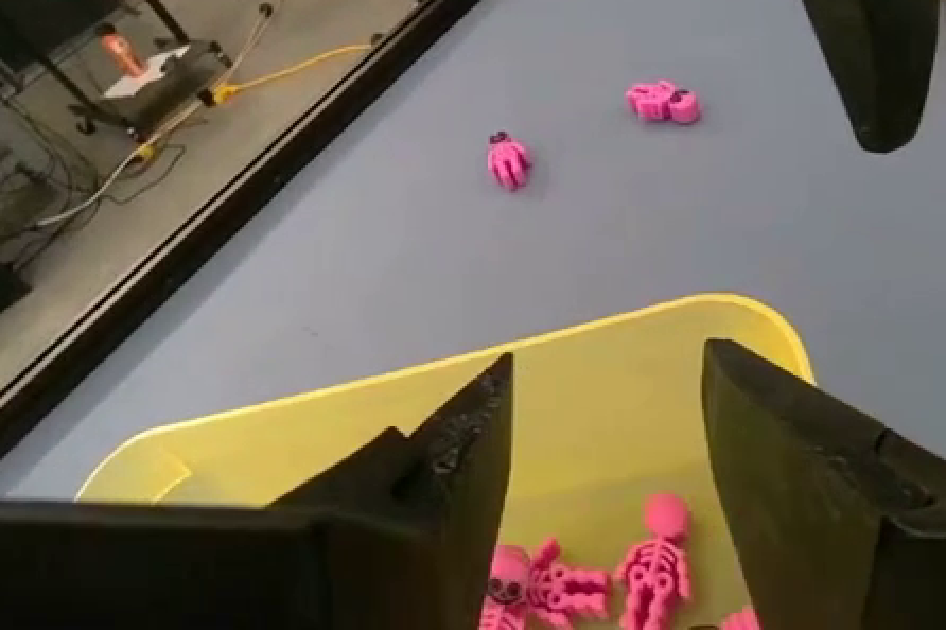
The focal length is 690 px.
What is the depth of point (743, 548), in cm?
8.8
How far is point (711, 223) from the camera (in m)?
0.25
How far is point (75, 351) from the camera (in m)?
0.33
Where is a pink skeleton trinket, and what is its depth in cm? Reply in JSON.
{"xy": [652, 573], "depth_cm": 16.7}
